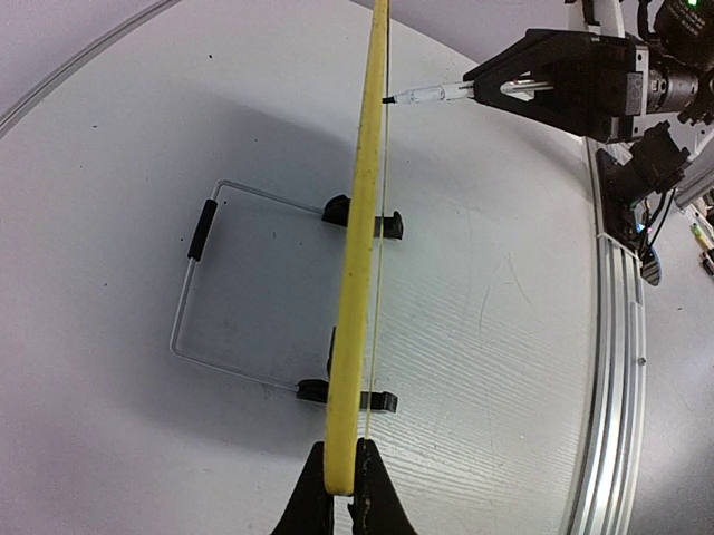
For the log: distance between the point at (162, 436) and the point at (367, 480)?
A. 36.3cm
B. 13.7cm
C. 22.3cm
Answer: C
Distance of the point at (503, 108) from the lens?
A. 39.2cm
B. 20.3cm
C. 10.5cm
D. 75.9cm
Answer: B
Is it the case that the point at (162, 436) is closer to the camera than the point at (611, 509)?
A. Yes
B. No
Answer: A
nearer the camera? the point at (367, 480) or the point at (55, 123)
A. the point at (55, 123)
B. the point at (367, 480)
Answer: B
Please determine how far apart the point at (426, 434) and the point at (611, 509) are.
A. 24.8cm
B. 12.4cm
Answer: A
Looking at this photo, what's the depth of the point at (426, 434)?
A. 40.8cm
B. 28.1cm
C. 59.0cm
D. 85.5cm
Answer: B
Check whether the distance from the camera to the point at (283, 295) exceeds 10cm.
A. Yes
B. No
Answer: A
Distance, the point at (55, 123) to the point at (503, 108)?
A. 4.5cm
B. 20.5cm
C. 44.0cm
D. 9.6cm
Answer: C
